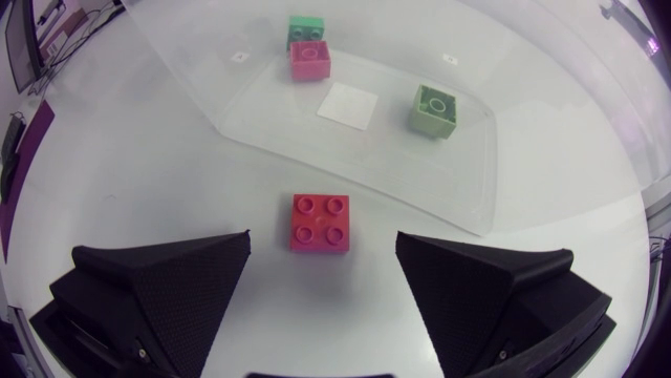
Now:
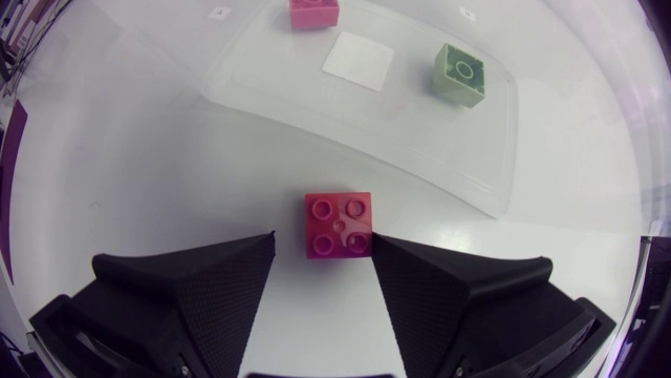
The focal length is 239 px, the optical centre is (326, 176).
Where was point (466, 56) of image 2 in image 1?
[439, 93]
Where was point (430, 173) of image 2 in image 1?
[411, 196]
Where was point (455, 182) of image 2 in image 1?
[436, 204]
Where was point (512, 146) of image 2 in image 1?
[493, 171]
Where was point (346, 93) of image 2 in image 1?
[336, 132]
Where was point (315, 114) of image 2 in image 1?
[309, 149]
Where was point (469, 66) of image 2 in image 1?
[442, 102]
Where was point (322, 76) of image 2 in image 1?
[316, 118]
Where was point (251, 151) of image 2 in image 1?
[253, 176]
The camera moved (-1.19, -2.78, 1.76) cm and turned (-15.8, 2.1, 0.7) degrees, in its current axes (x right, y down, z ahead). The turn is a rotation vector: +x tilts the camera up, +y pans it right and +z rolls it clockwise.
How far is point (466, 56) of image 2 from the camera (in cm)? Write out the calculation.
Match in image 1: (439, 93)
Lens distortion: too large to triangulate
Depth by eye ≈ 12.5 cm
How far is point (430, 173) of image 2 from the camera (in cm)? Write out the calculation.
Match in image 1: (411, 196)
Lens distortion: too large to triangulate
Depth by eye ≈ 13.6 cm
